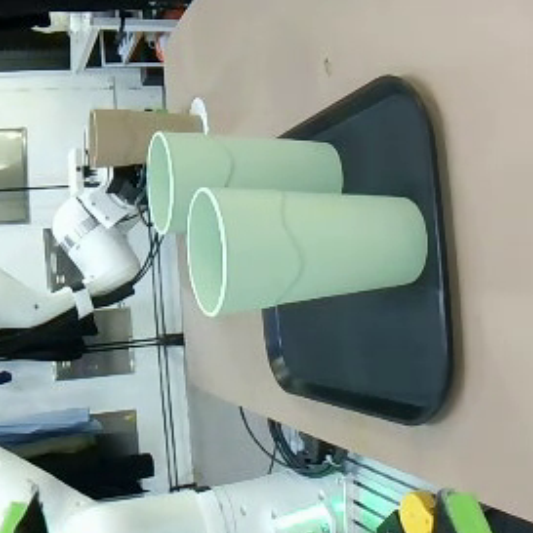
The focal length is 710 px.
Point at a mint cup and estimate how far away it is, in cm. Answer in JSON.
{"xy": [264, 246], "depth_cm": 44.5}
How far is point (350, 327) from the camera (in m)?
0.618
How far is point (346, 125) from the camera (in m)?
0.586
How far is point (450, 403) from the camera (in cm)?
48.7
